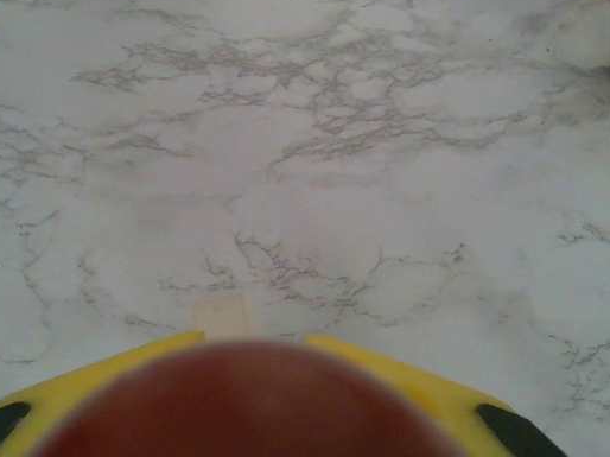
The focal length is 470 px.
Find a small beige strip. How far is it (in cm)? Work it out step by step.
Pixel: (221, 317)
Edges: (195, 322), (247, 315)
Span in pixels = sqrt((247 - 195)**2 + (322 - 315)**2) = 52 px
Physical span ~ 3.1 cm
Distance = focal length * physical span / span in pixels = 470 * 3.1 / 52 = 28.0 cm
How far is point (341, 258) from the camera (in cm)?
29.8
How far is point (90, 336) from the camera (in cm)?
27.4
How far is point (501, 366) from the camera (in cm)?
25.6
